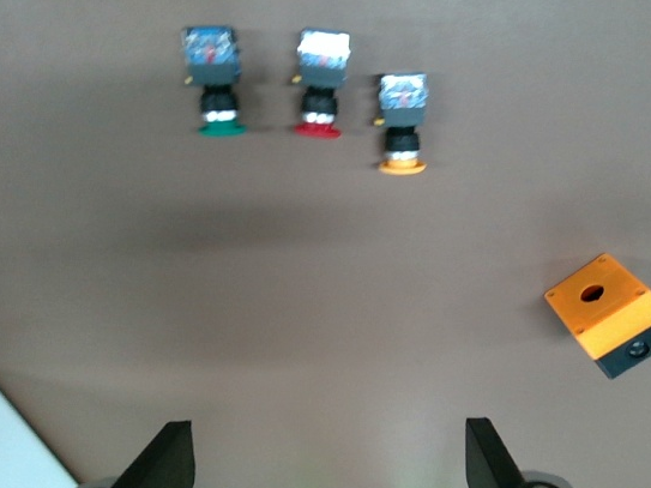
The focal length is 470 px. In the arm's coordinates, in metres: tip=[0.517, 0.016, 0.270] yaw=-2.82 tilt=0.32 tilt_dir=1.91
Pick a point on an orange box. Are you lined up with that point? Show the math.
Orange box: at (604, 314)
Where the gripper would land: (342, 193)
Offset right in the image ≈ 0.226 m
Offset up in the image ≈ -0.091 m
Image right, in the arm's axes = (cos(yaw), sin(yaw)) = (cos(-2.82), sin(-2.82)) = (-0.949, -0.316)
Image up, in the arm's axes = (-sin(yaw), cos(yaw)) = (0.316, -0.949)
Move = offset right × image right + offset up × image up = 0.226 × (-0.949, -0.316) + (-0.091) × (0.316, -0.949) = (-0.243, 0.015) m
New position = tip + move = (0.517, 0.016) + (-0.243, 0.015) = (0.274, 0.031) m
Distance to move = √((-0.243)² + 0.015²) = 0.243 m
Lined up (within 0.02 m)? 0.243 ≥ 0.02, so no
